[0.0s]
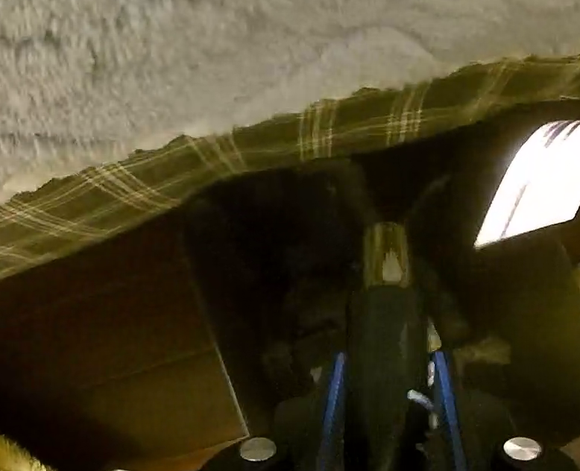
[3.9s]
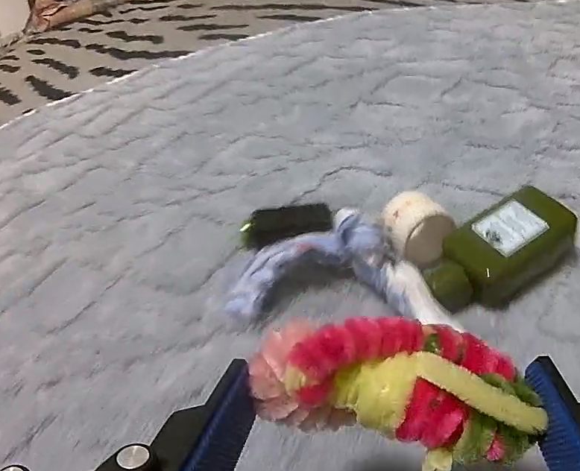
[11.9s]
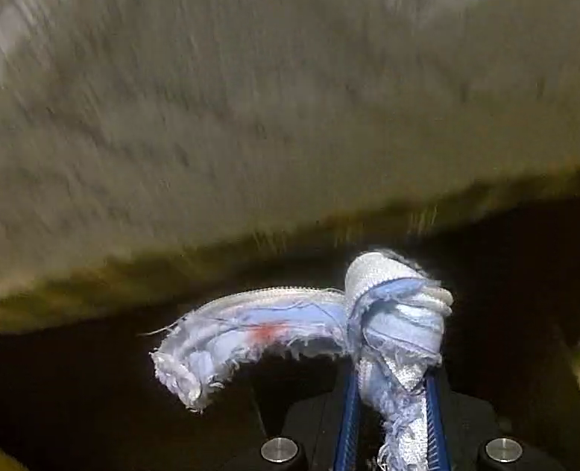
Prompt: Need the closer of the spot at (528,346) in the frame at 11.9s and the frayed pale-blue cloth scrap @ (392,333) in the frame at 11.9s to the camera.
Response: frayed pale-blue cloth scrap @ (392,333) in the frame at 11.9s

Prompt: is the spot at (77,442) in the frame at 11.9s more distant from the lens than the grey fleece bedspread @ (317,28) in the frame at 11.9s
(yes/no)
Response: yes

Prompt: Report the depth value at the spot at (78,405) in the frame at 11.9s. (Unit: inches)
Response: 14.2

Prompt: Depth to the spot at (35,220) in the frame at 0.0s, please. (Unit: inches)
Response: 6.4

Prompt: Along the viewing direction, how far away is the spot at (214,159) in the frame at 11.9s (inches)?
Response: 4.6

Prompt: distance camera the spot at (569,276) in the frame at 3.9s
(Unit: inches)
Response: 7.6

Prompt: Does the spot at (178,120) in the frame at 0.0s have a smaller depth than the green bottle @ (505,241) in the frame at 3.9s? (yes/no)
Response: yes

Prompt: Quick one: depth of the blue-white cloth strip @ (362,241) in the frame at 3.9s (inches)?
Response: 8.2

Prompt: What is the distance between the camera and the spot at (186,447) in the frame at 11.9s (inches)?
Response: 14.6

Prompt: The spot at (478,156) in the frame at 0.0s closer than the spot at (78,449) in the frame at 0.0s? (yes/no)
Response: yes

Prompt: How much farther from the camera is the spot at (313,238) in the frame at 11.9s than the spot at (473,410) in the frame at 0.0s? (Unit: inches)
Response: 4.2

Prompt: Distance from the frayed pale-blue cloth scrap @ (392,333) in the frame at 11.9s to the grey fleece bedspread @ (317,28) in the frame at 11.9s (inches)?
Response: 2.7

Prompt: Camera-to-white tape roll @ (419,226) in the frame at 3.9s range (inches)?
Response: 8.3

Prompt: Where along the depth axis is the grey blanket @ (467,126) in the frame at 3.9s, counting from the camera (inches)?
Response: 12.4

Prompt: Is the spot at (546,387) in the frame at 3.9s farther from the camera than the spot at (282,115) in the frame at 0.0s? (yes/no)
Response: no

